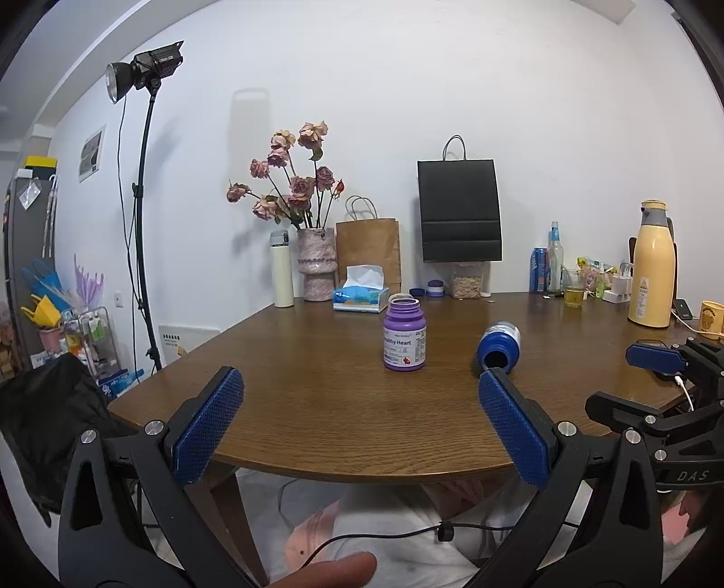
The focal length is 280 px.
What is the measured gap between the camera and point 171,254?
1083mm

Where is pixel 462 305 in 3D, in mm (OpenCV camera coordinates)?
(298, 51, 780)

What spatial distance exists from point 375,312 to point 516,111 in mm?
948

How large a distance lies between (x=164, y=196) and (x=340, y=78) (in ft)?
3.150

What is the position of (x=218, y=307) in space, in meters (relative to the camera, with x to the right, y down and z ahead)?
(-0.613, 0.087, 1.093)

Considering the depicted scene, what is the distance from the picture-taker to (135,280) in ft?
3.724

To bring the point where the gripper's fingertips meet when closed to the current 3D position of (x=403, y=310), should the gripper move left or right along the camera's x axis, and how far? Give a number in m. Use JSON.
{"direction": "right", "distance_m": 0.060}

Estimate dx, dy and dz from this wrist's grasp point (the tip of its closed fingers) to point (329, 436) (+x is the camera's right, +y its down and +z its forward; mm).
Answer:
(-32, 117, 124)

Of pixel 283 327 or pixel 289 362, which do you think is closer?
pixel 289 362

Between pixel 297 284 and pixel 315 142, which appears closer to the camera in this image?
pixel 315 142

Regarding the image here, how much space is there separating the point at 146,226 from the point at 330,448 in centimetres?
142.1

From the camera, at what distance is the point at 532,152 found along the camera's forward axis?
826 millimetres

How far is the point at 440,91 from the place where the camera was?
0.832 meters

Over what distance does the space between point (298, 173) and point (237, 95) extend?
0.524 meters

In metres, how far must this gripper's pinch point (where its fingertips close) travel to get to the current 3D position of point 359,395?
0.229

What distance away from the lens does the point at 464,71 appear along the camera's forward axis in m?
0.799

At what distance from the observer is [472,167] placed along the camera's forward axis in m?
0.758

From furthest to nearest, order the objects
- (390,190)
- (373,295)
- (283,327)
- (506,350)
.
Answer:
(390,190) → (373,295) → (283,327) → (506,350)

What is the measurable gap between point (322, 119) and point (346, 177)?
0.265 metres

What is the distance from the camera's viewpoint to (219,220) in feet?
3.366

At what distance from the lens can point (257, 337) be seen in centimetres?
56.4

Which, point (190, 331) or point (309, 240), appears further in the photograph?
point (190, 331)

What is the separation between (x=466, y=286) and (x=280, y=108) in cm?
97.4

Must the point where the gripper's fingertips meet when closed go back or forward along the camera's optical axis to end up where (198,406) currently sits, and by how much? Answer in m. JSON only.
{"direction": "back", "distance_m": 0.056}

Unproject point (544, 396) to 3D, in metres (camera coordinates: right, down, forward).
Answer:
(0.231, 0.137, 0.275)

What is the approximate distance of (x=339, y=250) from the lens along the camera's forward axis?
944 mm

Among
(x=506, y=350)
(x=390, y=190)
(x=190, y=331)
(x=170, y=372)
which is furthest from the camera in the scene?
(x=190, y=331)
